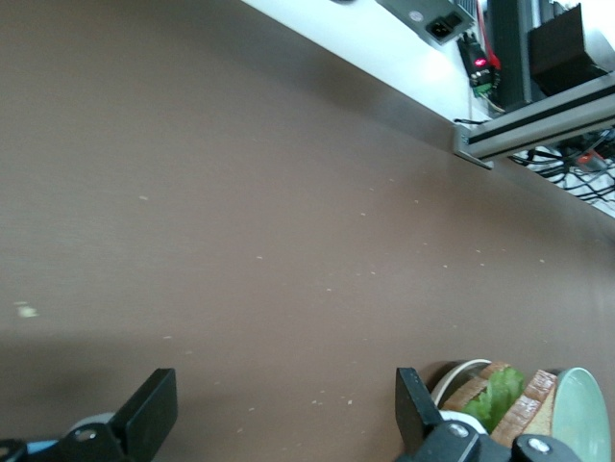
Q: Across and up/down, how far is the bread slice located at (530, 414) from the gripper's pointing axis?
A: 201 mm right, 106 mm down
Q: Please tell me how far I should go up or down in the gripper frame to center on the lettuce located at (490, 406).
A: 113 mm down
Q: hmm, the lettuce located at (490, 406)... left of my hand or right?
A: right
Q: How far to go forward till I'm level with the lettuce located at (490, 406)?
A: 171 mm
